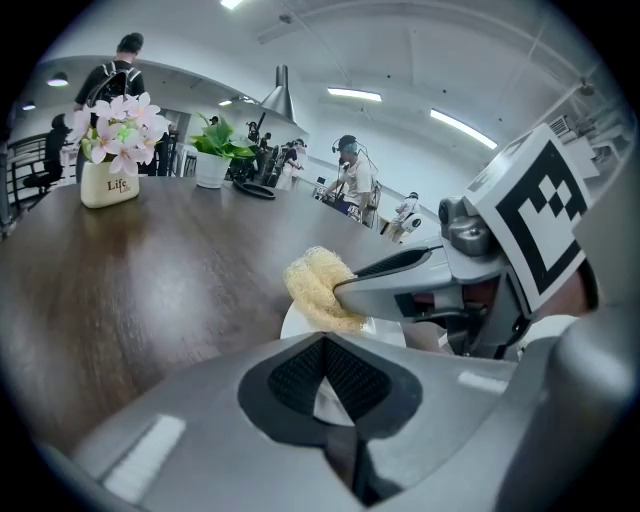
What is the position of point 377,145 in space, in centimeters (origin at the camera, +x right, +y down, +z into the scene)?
(140.7, -283.2, 315.4)

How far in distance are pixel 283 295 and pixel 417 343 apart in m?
0.19

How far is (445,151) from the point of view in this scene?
2.48 meters

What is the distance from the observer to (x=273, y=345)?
79 millimetres

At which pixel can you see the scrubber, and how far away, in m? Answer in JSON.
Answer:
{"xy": [317, 288], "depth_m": 0.127}

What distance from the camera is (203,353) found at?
0.246 ft

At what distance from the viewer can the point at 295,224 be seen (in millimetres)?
365

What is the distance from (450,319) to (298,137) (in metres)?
5.23

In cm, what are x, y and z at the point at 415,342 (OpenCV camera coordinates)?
(13.1, 11.8, 17.5)

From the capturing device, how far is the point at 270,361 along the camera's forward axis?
0.06 metres

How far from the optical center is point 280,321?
0.415ft

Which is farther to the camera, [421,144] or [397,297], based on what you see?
[421,144]

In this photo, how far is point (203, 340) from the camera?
0.268ft

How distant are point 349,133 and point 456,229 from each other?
15.482ft

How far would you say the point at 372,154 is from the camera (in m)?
3.27

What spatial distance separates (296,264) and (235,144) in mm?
425

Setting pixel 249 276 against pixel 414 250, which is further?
pixel 249 276

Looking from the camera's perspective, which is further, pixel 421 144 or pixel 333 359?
pixel 421 144

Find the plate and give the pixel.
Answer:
(385,330)
